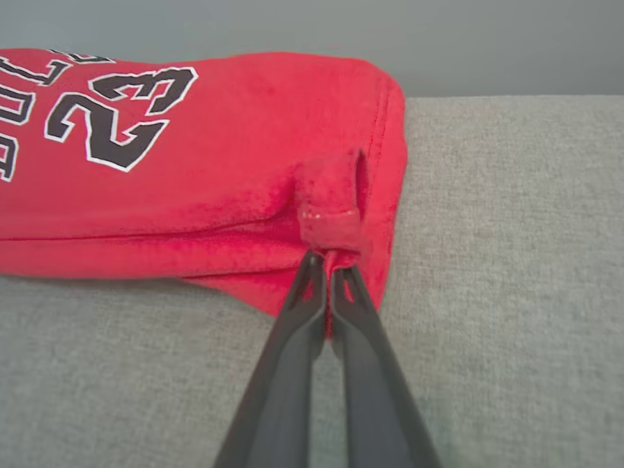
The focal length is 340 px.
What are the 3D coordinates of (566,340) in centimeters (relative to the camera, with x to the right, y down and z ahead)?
(8.8, 3.7, 11.6)

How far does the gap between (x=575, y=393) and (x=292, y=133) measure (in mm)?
152

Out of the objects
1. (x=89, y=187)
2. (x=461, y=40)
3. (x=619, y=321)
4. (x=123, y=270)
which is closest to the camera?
(x=619, y=321)

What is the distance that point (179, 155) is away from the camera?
17.3 cm

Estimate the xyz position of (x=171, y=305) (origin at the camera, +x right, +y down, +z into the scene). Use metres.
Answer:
(-0.061, 0.031, 0.149)

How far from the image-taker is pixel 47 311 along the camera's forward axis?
15.9 centimetres

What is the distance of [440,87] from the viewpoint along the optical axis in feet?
1.20

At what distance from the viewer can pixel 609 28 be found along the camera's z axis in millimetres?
272

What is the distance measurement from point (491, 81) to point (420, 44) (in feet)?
0.28

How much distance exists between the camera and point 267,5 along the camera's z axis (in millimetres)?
334

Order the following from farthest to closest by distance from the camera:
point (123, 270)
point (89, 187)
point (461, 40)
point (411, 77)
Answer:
1. point (411, 77)
2. point (461, 40)
3. point (89, 187)
4. point (123, 270)

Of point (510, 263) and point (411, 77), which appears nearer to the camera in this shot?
point (510, 263)

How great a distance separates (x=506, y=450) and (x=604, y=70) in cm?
36.6

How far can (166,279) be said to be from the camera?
0.509 ft

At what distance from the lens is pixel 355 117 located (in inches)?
6.54

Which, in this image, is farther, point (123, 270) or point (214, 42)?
point (214, 42)

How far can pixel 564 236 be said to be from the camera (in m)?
0.14

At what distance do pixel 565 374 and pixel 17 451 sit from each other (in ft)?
0.67

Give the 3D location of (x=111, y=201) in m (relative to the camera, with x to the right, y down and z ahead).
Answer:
(-0.098, -0.016, 0.168)

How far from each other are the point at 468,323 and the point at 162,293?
0.13 metres

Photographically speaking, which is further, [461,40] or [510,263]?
[461,40]

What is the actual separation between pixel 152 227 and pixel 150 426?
0.08 m

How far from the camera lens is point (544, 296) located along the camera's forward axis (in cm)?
12.5
